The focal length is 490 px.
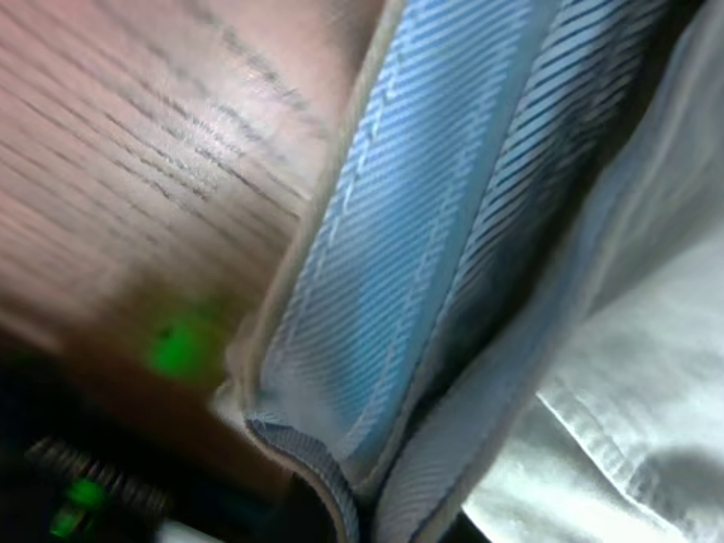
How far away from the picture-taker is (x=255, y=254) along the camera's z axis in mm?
138

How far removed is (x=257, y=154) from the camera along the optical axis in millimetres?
124

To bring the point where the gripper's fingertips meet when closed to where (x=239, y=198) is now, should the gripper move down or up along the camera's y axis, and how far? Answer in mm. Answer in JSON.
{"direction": "up", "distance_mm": 53}

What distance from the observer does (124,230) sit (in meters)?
0.14

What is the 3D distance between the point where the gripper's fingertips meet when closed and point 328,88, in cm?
8.1

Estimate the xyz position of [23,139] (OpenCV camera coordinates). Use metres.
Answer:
(-0.086, -0.033, 0.124)

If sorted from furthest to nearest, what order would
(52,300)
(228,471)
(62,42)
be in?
(228,471), (52,300), (62,42)

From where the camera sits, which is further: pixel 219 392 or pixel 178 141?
pixel 219 392

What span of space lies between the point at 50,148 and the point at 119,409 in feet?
0.29

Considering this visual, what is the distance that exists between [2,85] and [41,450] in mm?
104

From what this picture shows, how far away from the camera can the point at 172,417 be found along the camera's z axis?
6.64 inches

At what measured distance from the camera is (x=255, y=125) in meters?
0.12

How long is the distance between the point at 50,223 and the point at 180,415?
7.5 cm

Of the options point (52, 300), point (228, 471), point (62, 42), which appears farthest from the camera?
point (228, 471)

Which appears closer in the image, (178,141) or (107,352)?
(178,141)

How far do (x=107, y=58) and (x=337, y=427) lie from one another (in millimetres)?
99

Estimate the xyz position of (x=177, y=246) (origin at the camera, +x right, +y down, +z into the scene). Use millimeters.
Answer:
(-52, -7, 137)

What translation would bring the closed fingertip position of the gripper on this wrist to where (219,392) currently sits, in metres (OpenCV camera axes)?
(-0.047, 0.006, 0.068)

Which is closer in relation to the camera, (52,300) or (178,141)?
(178,141)

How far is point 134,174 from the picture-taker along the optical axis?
127 mm

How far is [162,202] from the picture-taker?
13.1 cm

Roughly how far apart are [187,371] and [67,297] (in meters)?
0.04

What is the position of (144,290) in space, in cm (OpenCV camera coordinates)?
(-6.4, 0.6, 14.5)

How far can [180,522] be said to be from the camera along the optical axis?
0.16 metres

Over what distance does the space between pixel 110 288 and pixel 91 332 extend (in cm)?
1.9

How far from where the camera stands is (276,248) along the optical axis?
0.14 metres
